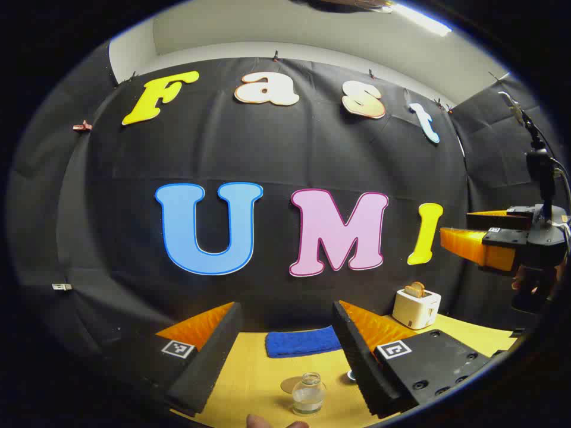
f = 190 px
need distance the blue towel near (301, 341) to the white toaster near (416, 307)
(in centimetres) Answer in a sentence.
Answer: The distance is about 47.7 centimetres.
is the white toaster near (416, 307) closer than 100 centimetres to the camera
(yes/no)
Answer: Yes
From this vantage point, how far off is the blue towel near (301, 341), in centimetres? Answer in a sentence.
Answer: The camera is 56.1 centimetres from the blue towel near (301, 341).
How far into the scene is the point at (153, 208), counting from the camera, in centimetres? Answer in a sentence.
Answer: The point at (153, 208) sits about 50.5 centimetres away.
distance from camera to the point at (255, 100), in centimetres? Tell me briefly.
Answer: 57.5 centimetres from the camera.
